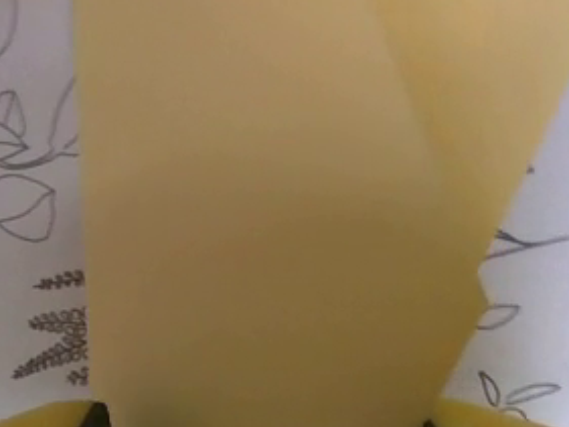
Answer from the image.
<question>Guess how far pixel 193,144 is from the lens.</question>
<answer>9.5 cm</answer>
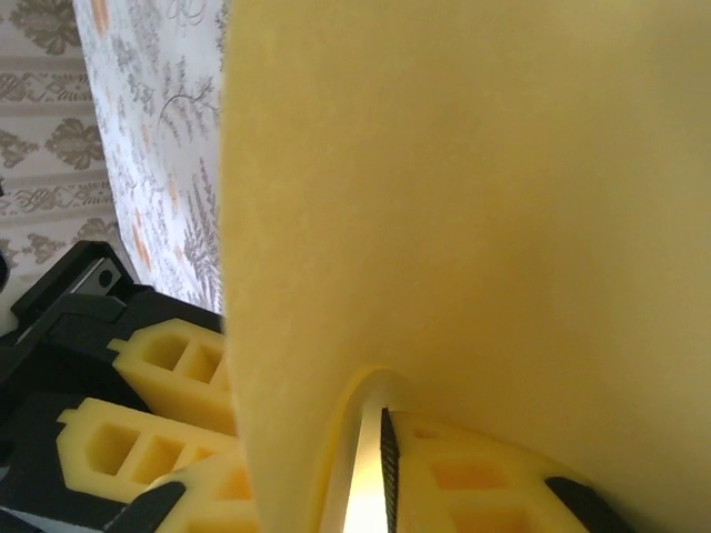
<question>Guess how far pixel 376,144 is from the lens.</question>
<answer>7.0 cm</answer>
